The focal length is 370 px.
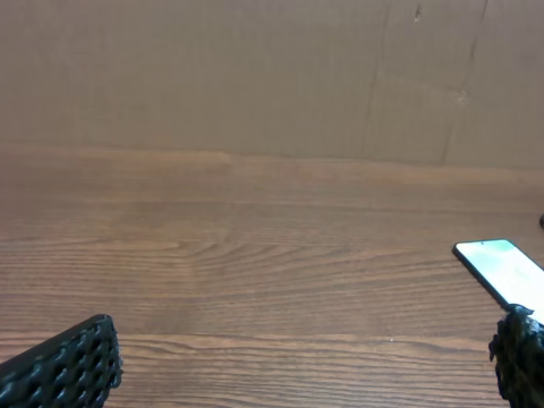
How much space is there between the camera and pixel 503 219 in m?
0.471

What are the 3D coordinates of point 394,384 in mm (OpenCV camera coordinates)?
(91, 133, 264)

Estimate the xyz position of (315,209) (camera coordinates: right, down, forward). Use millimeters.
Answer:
(57, 7, 475)

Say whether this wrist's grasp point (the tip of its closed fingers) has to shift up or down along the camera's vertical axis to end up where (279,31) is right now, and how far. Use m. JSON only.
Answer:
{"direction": "up", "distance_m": 0.285}

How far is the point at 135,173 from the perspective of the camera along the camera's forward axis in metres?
0.539

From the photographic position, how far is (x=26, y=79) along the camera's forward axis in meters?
0.574

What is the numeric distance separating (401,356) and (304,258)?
0.454ft

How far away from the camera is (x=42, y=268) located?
0.361 m

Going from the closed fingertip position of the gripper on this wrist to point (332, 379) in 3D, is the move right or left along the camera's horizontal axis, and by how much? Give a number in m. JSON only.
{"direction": "right", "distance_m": 0.039}

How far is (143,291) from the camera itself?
0.338 meters

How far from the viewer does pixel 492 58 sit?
1.793ft

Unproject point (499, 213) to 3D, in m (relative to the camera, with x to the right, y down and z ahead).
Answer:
(0.313, 0.013, 0.486)

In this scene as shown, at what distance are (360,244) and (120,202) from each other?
298 mm

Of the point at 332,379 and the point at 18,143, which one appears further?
the point at 18,143

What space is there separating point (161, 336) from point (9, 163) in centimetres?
41.6

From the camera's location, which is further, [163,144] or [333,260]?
[163,144]

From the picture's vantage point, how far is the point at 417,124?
0.598m

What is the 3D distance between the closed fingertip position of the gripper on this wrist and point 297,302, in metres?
0.245

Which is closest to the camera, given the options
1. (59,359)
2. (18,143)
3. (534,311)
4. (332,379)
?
(59,359)

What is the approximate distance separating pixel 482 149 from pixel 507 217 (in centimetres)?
18.5

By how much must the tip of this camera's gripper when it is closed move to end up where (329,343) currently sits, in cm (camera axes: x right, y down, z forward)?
(4.1, 7.9, 19.9)

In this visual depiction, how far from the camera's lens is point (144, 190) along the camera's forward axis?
0.497 m

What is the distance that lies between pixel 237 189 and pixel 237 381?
0.288 metres

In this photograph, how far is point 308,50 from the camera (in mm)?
547

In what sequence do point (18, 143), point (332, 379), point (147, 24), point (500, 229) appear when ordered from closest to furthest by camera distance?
1. point (332, 379)
2. point (500, 229)
3. point (147, 24)
4. point (18, 143)

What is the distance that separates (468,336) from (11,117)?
2.282ft
